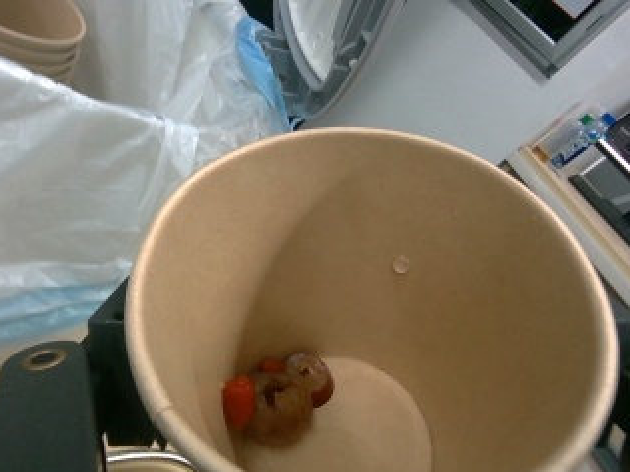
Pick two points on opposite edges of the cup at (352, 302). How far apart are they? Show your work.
Actual span ≈ 7.6 cm
Edge pixels: (126, 302), (607, 302)
Apparent span = 607 − 126 = 481 px
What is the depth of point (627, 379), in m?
0.07
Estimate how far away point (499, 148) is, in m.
1.36
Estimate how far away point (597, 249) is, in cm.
116.8
